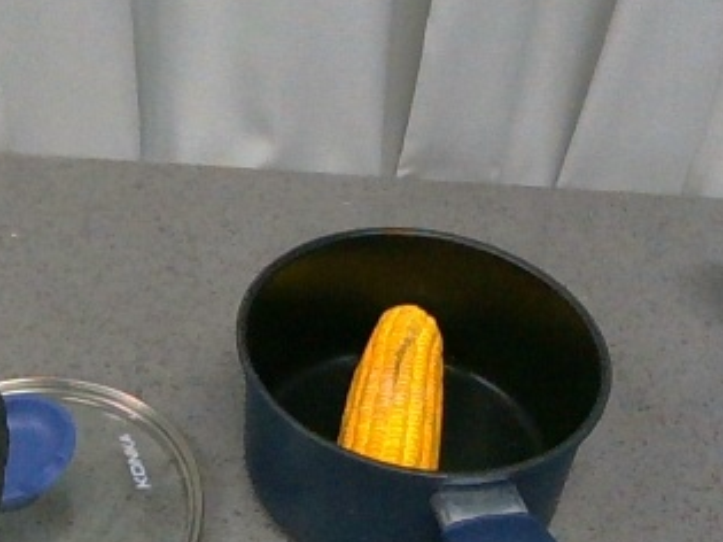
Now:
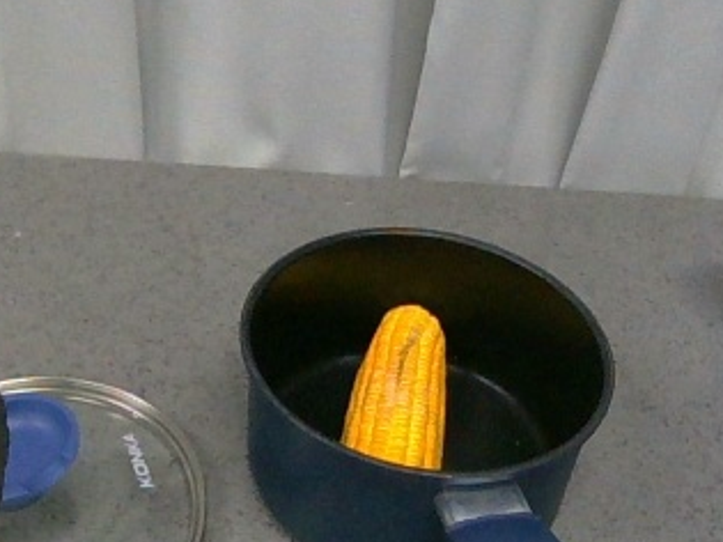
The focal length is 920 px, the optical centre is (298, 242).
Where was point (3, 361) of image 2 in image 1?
[0, 362]
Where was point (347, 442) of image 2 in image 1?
[344, 442]
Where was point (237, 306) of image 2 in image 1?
[234, 306]
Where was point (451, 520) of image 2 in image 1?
[447, 520]
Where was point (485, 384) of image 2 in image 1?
[482, 384]
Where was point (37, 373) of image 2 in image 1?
[34, 373]
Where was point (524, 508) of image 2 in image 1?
[521, 508]
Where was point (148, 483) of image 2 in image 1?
[144, 484]
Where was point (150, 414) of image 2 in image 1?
[147, 415]
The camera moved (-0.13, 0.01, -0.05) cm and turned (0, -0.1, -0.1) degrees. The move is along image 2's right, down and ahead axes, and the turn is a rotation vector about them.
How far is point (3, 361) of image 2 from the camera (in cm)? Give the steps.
Match in image 1: (0, 362)
Lens distortion: small
Corrected for the turn = (0, 362) rotated by (0, 0.1, 0.1) degrees = (2, 361)
Parallax in x = 2 - 3 = -1 px, too small to triangulate
Estimated depth ≈ 51.6 cm
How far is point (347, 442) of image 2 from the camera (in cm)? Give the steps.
Match in image 1: (344, 442)
Lens distortion: small
Corrected for the turn = (344, 442) rotated by (0, 0.1, 0.1) degrees = (345, 442)
Parallax in x = 345 - 347 = -2 px, too small to triangulate
Estimated depth ≈ 42.7 cm
